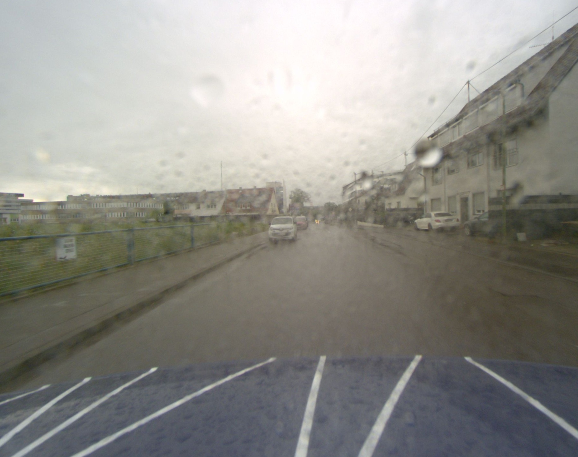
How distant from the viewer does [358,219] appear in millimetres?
49802

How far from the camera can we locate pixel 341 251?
11822 millimetres

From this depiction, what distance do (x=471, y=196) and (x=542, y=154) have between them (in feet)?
21.6

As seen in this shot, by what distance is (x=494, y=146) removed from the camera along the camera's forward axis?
15.8m

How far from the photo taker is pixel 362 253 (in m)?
11.2

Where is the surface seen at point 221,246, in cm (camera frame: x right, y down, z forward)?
(-345, 93, 1559)

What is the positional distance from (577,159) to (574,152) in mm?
393

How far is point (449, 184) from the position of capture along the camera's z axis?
71.9 ft

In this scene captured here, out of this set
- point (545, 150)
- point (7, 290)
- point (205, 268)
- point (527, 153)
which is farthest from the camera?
point (527, 153)

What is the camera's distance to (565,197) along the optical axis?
11.7m

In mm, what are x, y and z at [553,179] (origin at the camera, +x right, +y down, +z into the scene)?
(12525, -2278, 11731)

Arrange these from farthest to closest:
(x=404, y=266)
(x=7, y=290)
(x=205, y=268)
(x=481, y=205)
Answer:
1. (x=481, y=205)
2. (x=205, y=268)
3. (x=404, y=266)
4. (x=7, y=290)

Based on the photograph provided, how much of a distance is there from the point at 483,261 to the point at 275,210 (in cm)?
6196

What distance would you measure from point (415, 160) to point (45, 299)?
1754 inches

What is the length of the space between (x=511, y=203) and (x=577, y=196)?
5.03 metres

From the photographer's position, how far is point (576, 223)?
9858 mm

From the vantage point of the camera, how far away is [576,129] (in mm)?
11477

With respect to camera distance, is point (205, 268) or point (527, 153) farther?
point (527, 153)

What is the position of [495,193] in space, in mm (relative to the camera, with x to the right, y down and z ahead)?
(12919, -2168, 16043)

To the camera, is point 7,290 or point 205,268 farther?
point 205,268

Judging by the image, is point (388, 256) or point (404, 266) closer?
point (404, 266)

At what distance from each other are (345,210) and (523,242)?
54.8 m

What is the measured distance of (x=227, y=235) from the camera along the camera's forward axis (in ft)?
62.7
